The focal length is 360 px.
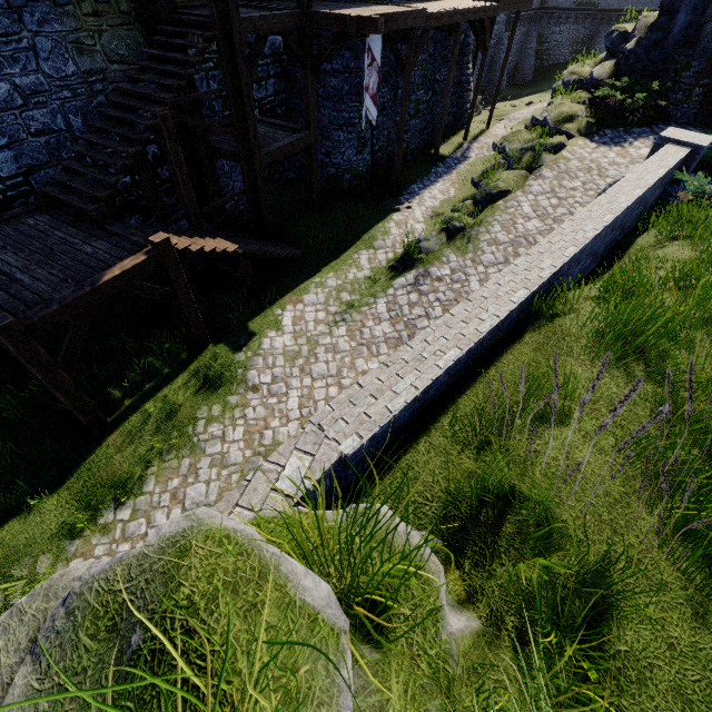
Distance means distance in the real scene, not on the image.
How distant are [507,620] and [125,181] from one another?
14.2 metres

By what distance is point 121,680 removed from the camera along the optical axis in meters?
1.41

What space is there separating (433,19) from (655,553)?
1693 cm

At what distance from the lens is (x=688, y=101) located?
47.2 feet

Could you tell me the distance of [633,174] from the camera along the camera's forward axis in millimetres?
7172

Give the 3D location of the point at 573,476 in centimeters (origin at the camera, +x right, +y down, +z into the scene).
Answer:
(176, 98, 288)

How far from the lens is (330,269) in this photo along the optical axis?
12.2 meters

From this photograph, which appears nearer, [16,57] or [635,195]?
[635,195]

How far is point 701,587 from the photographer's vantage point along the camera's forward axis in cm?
229

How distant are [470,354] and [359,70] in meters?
14.6

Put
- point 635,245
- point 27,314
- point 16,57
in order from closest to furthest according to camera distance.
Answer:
point 27,314
point 635,245
point 16,57

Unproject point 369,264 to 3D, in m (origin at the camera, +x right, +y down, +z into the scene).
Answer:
(0.48, -3.20, 12.40)

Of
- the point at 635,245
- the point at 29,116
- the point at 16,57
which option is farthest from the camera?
the point at 29,116

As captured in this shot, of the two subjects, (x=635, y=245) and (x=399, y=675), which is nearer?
(x=399, y=675)

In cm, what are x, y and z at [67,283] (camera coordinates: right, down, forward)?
(-528, -133, 652)

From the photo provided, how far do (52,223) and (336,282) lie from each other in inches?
282

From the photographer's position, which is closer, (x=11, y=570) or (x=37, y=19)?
(x=11, y=570)

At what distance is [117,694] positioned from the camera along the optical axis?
4.53 feet

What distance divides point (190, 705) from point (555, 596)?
6.36ft

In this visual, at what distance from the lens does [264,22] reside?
9273 mm

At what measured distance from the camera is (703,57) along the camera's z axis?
13945 mm

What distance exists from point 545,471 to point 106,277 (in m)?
7.56

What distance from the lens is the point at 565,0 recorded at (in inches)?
1407
